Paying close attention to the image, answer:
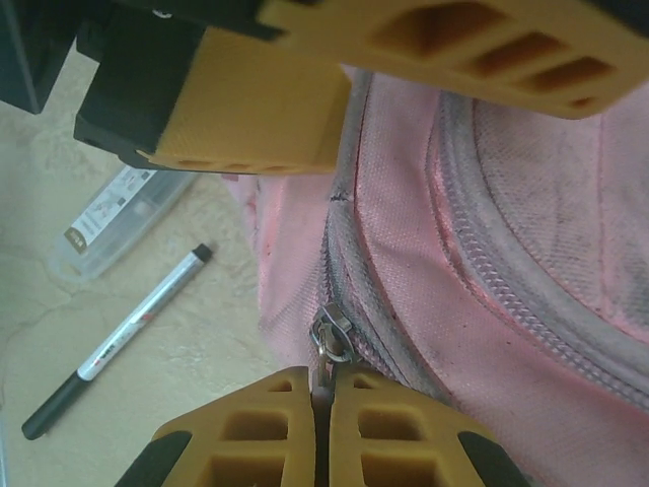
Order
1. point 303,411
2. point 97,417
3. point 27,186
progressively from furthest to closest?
point 27,186
point 97,417
point 303,411

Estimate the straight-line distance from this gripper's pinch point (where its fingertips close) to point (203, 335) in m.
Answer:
0.145

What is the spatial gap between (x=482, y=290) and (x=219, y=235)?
0.598 feet

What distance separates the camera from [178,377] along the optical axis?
21.5 centimetres

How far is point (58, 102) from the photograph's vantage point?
335mm

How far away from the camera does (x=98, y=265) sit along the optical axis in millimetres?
249

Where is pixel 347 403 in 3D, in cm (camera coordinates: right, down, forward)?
(0.4, 2.9, 7.2)

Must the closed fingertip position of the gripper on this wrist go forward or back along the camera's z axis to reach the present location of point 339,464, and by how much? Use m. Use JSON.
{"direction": "back", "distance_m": 0.038}

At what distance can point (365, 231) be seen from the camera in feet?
0.315

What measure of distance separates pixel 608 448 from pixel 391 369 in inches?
1.71

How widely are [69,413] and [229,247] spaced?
0.432 ft

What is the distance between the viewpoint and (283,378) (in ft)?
0.271

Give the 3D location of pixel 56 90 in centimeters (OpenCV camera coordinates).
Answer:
(-23.6, -13.2, 34.2)

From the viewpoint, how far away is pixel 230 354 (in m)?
0.212

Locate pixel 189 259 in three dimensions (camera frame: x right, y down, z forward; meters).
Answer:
(-0.081, 0.010, 0.233)

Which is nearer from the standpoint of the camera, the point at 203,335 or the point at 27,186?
the point at 203,335

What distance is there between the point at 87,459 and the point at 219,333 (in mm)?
97

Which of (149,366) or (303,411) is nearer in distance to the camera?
(303,411)

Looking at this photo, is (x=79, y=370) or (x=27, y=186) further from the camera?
(x=27, y=186)

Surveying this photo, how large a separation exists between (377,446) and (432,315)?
3.5 cm

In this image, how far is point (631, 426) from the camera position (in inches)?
2.96

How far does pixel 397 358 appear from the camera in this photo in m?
0.084

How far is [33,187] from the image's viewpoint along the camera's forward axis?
304 millimetres

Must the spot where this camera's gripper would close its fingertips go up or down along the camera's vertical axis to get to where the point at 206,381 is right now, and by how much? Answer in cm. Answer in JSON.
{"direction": "down", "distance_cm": 3.9}

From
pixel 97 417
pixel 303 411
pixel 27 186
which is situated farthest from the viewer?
pixel 27 186

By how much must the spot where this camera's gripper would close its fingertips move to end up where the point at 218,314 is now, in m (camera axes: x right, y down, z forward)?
(-0.062, 0.005, 0.129)
